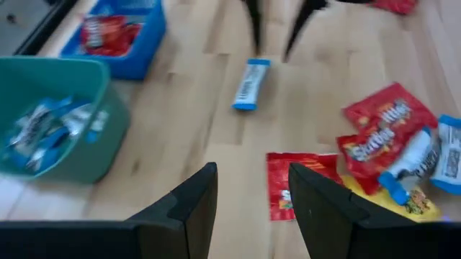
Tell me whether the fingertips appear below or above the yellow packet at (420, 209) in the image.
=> The fingertips appear above the yellow packet at (420, 209) in the image.
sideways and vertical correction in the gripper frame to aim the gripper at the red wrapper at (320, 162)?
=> You'd move 3.2 inches to the right and 2.2 inches down.
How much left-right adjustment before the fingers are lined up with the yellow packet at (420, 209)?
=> Estimate: 6.5 inches to the right.
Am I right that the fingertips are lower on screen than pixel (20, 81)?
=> Yes.
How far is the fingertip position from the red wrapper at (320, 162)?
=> 6.1 inches away.
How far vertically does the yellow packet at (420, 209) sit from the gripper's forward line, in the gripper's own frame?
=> Offset is 3.4 inches down.
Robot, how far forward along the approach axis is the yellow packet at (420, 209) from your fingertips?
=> It's 3.3 inches.
